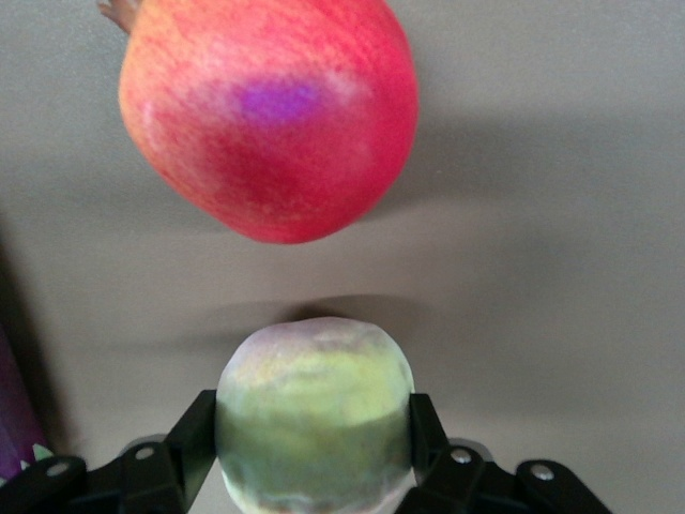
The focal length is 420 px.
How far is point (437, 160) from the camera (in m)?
0.158
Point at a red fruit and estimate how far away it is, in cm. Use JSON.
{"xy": [272, 109], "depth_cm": 8.4}
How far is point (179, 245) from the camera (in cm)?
17.0
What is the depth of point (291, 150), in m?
0.088
